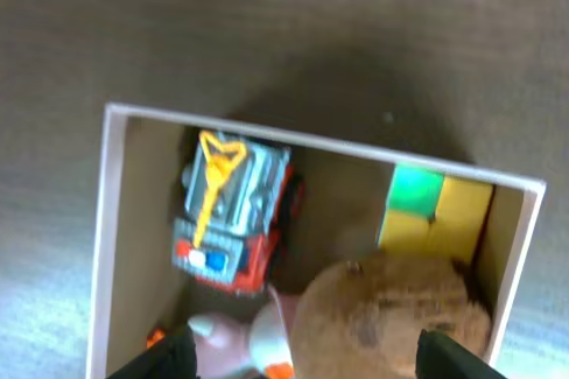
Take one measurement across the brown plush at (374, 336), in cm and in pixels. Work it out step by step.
Real span ~ 8.7 cm
Endpoints: (292, 336), (487, 336)
Span in pixels = 487 - 292 = 195 px
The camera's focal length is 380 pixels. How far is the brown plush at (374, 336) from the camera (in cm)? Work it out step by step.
Distance from the camera = focal length * real span / span in pixels = 380 * 8.7 / 195 = 17.0 cm
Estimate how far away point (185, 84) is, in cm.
27.1
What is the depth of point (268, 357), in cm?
22.4
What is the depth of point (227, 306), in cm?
27.9
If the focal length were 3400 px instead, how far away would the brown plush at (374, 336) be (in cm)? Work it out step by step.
Distance from the camera = focal length * real span / span in pixels = 3400 * 8.7 / 195 = 151.7 cm
